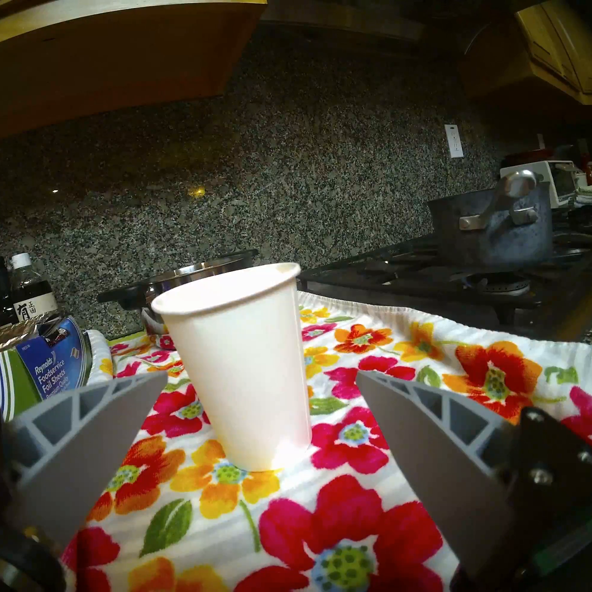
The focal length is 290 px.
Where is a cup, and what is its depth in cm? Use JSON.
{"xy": [242, 371], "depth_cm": 13.7}
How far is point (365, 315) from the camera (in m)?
0.36
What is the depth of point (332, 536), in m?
0.11
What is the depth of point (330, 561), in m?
0.10
